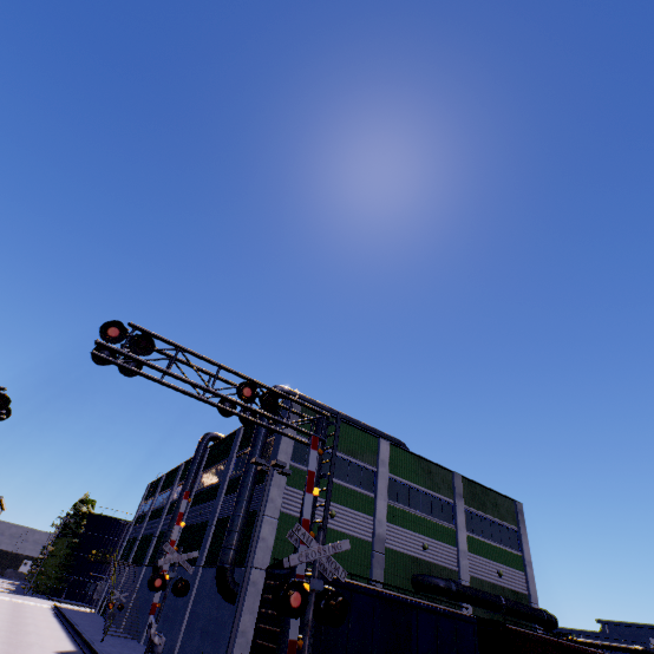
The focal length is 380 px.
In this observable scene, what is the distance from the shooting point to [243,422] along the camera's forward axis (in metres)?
12.8

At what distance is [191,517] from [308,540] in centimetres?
2647

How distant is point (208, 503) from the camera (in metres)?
29.7

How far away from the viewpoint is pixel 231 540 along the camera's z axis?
20226 mm

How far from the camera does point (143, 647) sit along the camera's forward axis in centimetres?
2563

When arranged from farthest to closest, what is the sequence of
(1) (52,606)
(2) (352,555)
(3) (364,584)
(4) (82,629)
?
(1) (52,606)
(4) (82,629)
(2) (352,555)
(3) (364,584)

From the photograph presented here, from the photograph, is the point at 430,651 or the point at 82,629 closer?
the point at 430,651

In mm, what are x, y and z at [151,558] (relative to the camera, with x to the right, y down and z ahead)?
(-16911, 22850, 35339)

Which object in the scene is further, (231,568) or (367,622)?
(231,568)

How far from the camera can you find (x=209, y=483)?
32.1 m

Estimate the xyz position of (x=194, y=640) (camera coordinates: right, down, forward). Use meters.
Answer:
(-7.64, 18.24, 21.10)

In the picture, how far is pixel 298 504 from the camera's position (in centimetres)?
2258

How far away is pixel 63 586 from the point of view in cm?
5744

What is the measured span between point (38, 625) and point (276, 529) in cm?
2257

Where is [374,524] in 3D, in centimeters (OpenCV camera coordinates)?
(306, 1339, 2489)

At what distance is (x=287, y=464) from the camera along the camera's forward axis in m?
23.1

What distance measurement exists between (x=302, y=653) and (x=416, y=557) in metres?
20.2

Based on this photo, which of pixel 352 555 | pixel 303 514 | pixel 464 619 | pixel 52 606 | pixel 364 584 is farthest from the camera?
pixel 52 606

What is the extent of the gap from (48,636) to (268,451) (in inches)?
716

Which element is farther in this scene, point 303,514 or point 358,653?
point 358,653

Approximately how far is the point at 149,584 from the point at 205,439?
18.2 metres

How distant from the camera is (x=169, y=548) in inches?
714

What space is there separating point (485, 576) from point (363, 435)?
14.1 m
